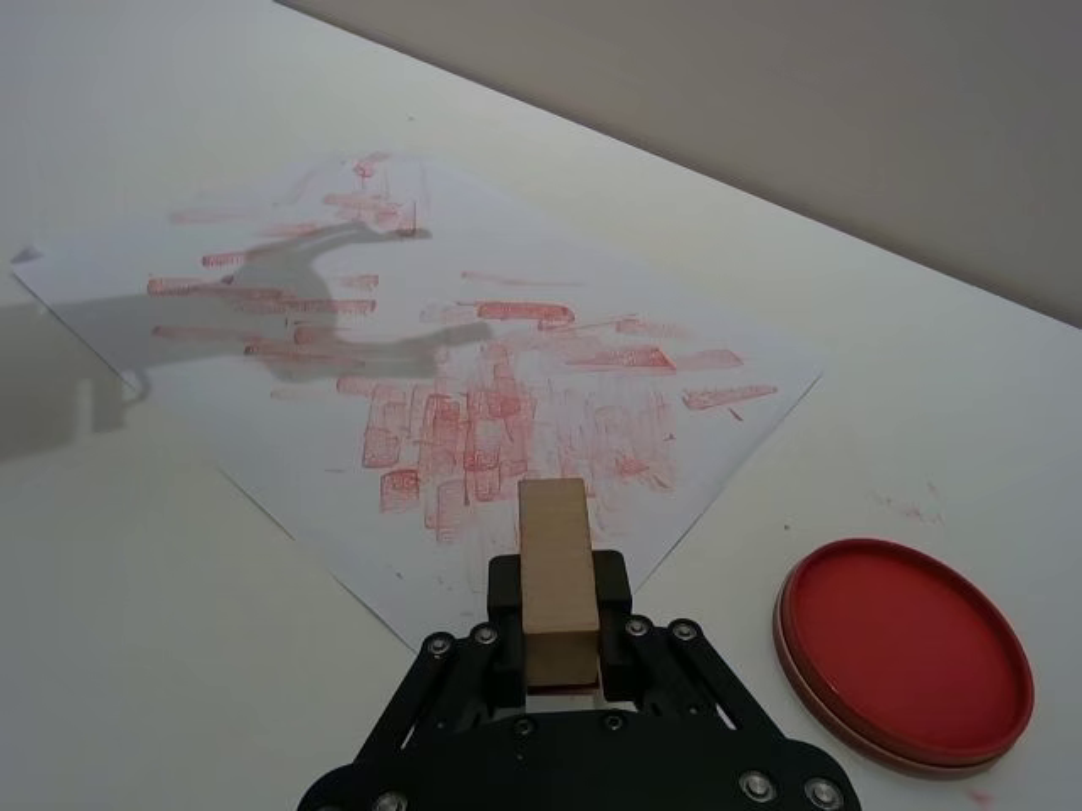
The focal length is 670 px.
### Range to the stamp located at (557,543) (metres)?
Maybe 0.161 metres.

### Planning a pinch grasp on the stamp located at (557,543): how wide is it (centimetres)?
Probably around 1.8 centimetres.

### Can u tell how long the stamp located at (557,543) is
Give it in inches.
I'd guess 2.0 inches.

